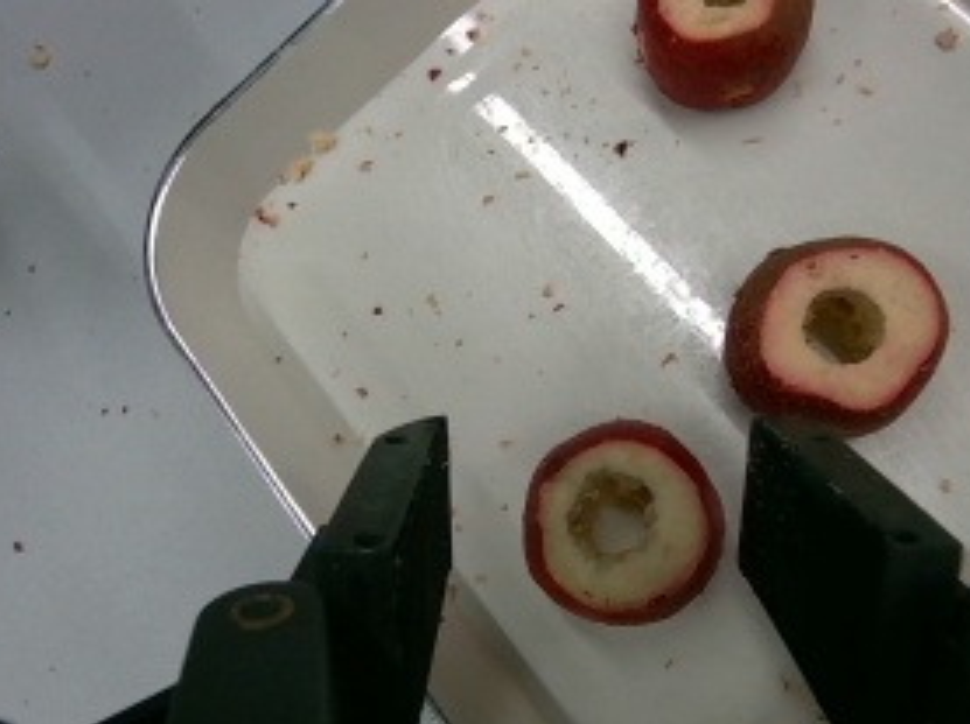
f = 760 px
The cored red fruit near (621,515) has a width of 1.1 inches.
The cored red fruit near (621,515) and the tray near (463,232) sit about 2.5 inches from each other.
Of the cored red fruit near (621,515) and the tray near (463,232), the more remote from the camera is the tray.
